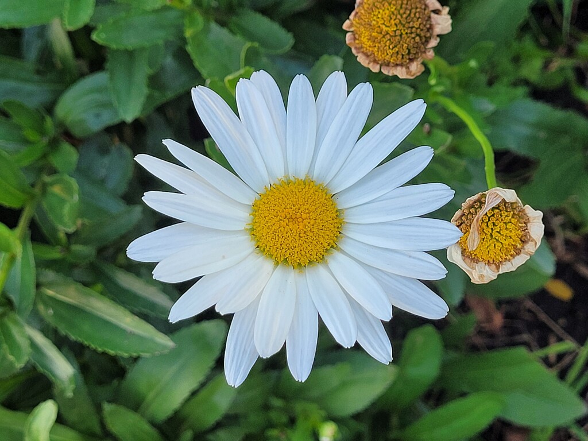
Between the yellow disc floret at (295, 222) and the green leaf at (98, 321), the one that comes first in depth is the yellow disc floret.
The flower stem at (475, 134) sits 236 mm from the camera.
Taking depth into account, the yellow disc floret at (295, 222) and the flower stem at (475, 134) are 53 mm apart.
From where the picture was taken, the faded flower head at (495, 234) is about 221 mm away.
The faded flower head at (495, 234) lies at a distance from pixel (343, 180) of about 39 mm.
From where the picture was taken, pixel (282, 321) is about 217 mm away.
